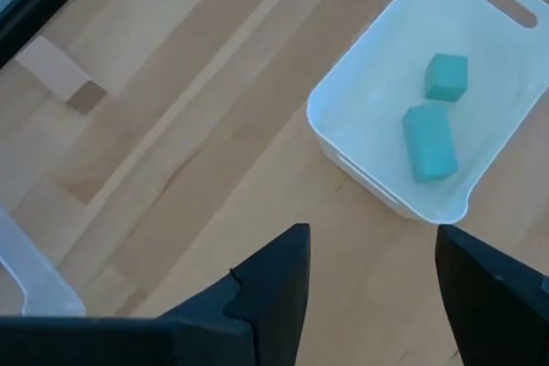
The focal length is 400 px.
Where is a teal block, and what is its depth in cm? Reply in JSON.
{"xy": [448, 67], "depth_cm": 35.4}
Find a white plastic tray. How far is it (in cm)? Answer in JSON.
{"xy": [440, 18], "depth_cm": 38.1}
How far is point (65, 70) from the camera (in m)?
0.336
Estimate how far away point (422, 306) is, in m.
0.346
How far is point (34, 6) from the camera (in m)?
0.367
